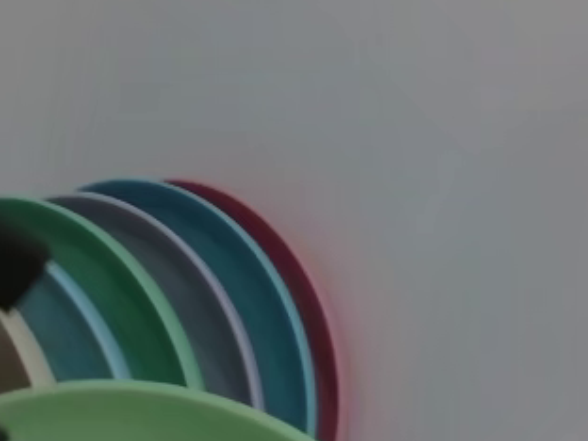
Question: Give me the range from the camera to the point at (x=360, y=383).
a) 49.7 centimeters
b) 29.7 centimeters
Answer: a

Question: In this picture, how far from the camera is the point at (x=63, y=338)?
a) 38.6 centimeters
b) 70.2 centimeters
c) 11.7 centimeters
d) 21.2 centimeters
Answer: a

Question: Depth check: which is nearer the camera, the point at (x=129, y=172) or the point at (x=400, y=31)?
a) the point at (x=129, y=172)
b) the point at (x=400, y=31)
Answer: b

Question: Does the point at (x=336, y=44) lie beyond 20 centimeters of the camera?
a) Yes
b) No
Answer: a

